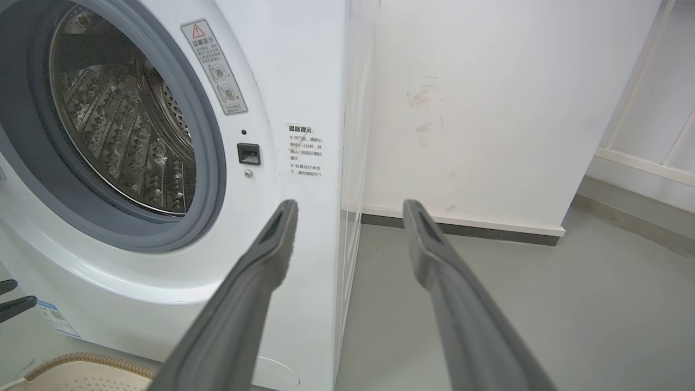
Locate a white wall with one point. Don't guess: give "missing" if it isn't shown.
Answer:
column 488, row 109
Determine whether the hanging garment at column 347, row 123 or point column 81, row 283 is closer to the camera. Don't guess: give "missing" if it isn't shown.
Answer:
missing
